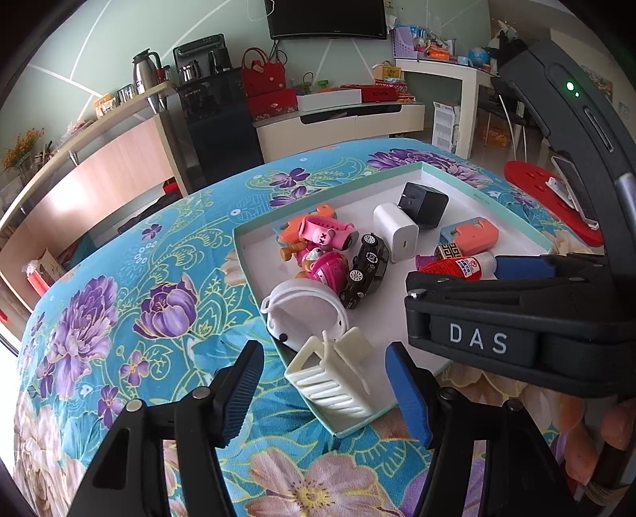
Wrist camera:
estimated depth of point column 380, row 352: 17.4cm.
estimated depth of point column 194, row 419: 6.0cm.
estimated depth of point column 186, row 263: 27.3cm.
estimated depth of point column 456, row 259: 15.3cm.
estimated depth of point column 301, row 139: 123.8cm.
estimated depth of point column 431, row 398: 7.2cm.
